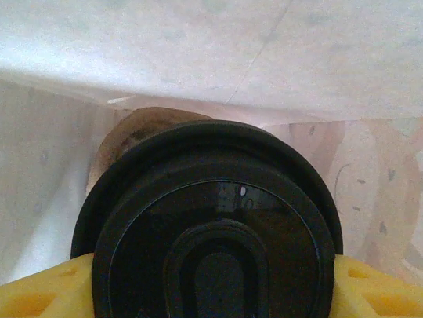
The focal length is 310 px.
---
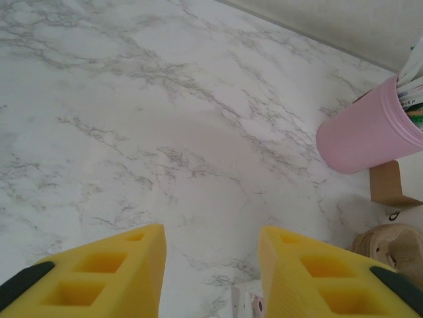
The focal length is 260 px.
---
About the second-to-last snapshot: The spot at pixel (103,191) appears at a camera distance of 3.7 inches.
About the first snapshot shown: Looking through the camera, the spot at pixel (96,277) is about 3.2 inches away.
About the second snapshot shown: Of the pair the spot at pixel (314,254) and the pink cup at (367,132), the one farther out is the pink cup at (367,132).
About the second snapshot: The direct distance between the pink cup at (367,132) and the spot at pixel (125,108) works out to 13.8 inches.
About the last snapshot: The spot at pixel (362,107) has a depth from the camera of 14.5 inches.
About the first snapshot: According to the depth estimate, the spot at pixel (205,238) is 3.2 inches from the camera.
